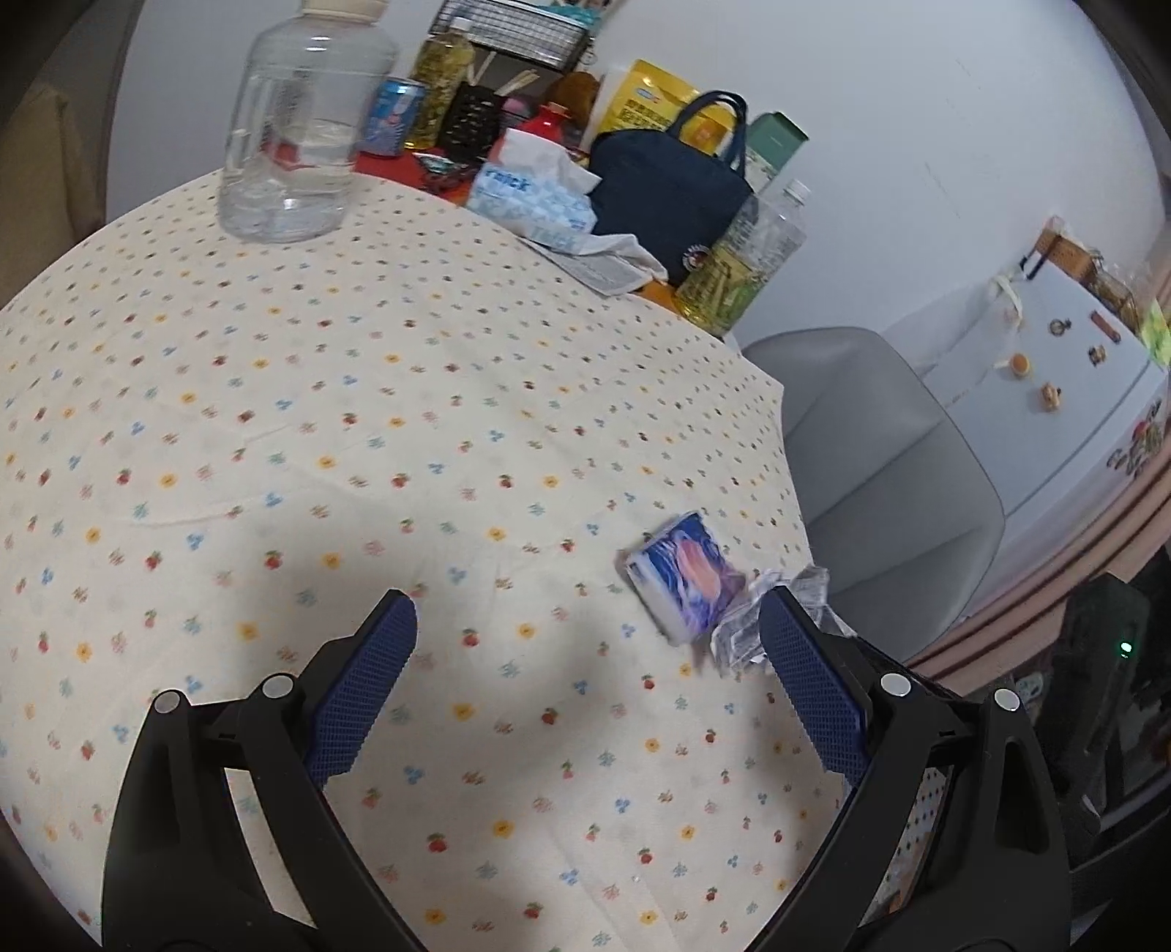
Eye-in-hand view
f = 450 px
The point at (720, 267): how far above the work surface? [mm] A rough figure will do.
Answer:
74 millimeters
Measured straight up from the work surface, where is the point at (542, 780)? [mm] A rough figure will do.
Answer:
0 millimeters
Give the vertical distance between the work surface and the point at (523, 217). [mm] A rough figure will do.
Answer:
27 millimeters
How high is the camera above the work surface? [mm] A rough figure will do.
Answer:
175 millimeters
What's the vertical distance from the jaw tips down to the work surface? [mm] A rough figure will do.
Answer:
68 millimeters
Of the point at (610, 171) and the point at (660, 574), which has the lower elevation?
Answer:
the point at (660, 574)
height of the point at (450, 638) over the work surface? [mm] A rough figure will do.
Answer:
0 millimeters
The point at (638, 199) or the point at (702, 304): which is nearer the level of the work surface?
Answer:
the point at (702, 304)
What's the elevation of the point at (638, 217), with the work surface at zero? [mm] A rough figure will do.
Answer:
61 millimeters
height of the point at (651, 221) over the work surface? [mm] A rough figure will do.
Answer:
64 millimeters
